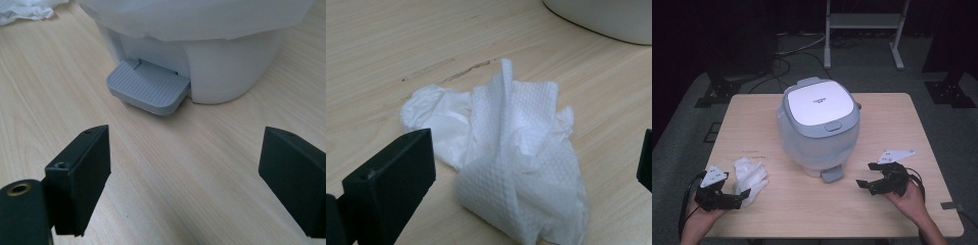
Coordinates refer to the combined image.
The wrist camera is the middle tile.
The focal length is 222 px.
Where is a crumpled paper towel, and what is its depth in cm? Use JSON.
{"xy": [519, 163], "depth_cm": 14.1}
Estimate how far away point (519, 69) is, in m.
0.22
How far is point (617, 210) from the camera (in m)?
0.15
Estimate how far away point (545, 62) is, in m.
0.23
